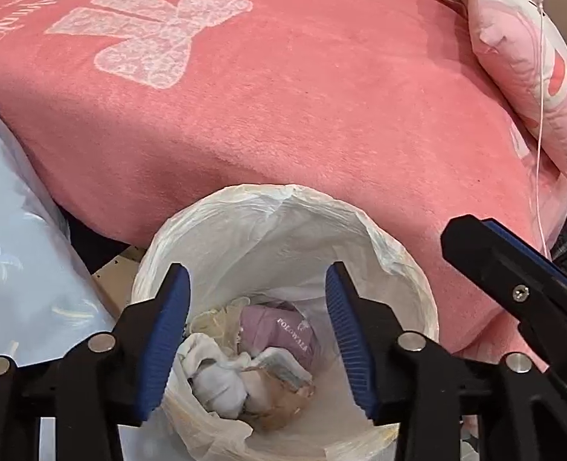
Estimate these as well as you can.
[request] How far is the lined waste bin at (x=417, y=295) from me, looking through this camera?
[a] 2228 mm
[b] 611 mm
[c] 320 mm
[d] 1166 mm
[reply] [c]
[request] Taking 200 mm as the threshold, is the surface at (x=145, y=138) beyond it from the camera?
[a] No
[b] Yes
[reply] [b]
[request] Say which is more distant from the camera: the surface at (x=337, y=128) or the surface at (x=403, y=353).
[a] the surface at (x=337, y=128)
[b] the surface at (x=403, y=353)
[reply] [a]
